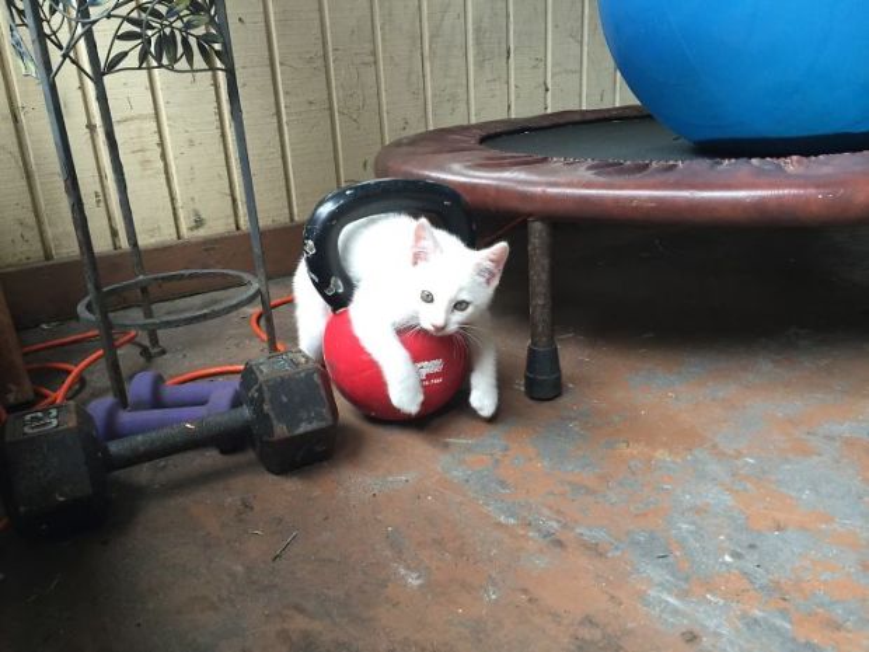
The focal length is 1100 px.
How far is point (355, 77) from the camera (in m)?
1.776
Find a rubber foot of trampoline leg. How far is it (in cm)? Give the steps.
Pixel: (543, 373)
Opposite edges: (543, 348), (543, 400)
Size in pixels = 400 - 348 = 52 px
Real size ≈ 6.0 cm
Distance from the camera = focal length × real size / size in pixels = 1100 × 6.0 / 52 = 126.9 cm
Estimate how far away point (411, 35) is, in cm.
181.0
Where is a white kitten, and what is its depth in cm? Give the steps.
Pixel: (411, 297)
Opposite edges: (302, 261), (492, 340)
Size in pixels = √((492 - 302)² + (340 - 261)²) = 206 px
Real size ≈ 22.0 cm
Distance from the camera = focal length × real size / size in pixels = 1100 × 22.0 / 206 = 117.5 cm
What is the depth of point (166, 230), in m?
1.698
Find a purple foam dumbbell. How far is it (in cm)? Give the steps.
Pixel: (156, 417)
Opposite edges: (94, 422), (237, 403)
Size in pixels = √((237 - 94)² + (422 - 403)²) = 144 px
Real size ≈ 15.6 cm
Distance from the camera = focal length × real size / size in pixels = 1100 × 15.6 / 144 = 119.2 cm
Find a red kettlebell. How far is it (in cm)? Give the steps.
Pixel: (339, 295)
Opposite edges: (370, 182), (395, 418)
Size in pixels = √((395 - 370)² + (418 - 182)²) = 237 px
Real size ≈ 25.9 cm
Distance from the camera = focal length × real size / size in pixels = 1100 × 25.9 / 237 = 120.2 cm
